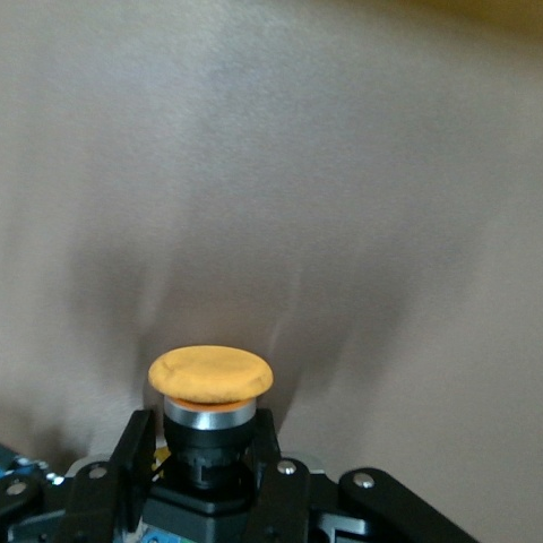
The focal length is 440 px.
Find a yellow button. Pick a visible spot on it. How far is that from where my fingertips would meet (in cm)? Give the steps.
Where the fingertips would meet: at (202, 432), depth ≈ 16.4 cm
Yellow button: at (201, 373), depth ≈ 13.3 cm
Ahead = object depth - fingertip depth = 13.3 - 16.4 = -3.1 cm
Right of the fingertips ≈ 0.2 cm
Down from the fingertips ≈ -2.9 cm
Straight-line distance = √(ahead² + right² + down²) = √((-3.1)² + 0.2² + (-2.9)²) = 4.2 cm
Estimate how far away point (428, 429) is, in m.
0.161
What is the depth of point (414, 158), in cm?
14.6
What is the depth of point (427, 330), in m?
0.155
